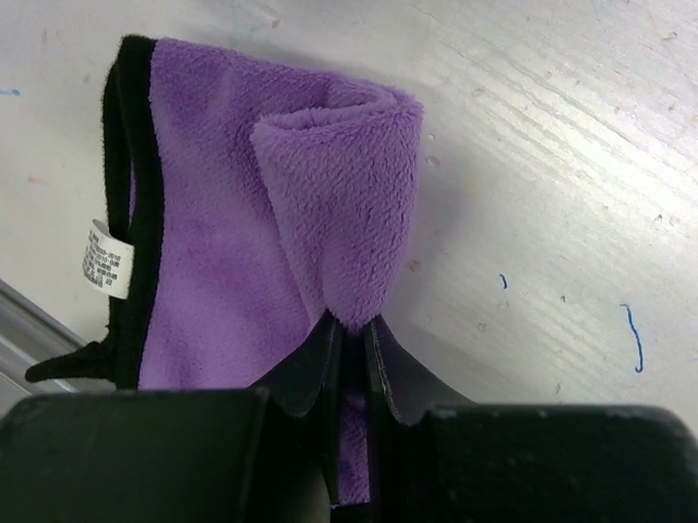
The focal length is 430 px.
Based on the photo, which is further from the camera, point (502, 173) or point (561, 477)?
point (502, 173)

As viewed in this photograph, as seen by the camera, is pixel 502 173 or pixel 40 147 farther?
pixel 40 147

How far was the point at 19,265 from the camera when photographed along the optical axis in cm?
19.7

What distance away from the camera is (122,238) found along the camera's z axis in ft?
0.510

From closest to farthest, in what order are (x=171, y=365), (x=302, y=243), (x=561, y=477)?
1. (x=561, y=477)
2. (x=302, y=243)
3. (x=171, y=365)

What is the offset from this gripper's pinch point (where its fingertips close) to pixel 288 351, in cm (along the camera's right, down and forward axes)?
(-2.3, 1.1, 0.1)

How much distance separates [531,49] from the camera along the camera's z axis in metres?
0.127

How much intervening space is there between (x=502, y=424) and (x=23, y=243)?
23.1 centimetres

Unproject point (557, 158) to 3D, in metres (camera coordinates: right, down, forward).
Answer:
(0.062, -0.034, 0.131)

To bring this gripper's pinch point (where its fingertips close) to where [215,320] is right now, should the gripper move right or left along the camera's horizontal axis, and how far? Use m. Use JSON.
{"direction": "left", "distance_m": 0.050}

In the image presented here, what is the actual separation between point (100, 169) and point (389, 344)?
0.475 ft

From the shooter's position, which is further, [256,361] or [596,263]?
[256,361]

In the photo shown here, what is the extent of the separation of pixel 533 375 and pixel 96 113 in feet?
0.635

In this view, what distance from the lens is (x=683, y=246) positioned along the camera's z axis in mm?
128

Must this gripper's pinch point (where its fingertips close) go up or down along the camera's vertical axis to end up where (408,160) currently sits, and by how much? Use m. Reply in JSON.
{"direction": "up", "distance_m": 0.046}

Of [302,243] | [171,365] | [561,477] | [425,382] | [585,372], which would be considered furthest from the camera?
[171,365]

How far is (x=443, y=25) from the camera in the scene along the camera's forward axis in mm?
131

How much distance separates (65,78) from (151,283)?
0.305ft

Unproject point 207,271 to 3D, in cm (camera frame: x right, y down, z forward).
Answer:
(-5.2, 0.1, 14.9)

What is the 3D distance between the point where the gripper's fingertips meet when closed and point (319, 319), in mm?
21

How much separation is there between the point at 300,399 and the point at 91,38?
0.170m

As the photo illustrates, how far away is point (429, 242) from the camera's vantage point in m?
0.147

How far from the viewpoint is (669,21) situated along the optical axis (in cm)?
11.7

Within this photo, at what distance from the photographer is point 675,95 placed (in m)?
0.120

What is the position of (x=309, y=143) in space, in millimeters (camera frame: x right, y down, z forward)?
(-12, -31, 105)

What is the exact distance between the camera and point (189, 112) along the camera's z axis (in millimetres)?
129

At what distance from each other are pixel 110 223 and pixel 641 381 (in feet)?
0.628
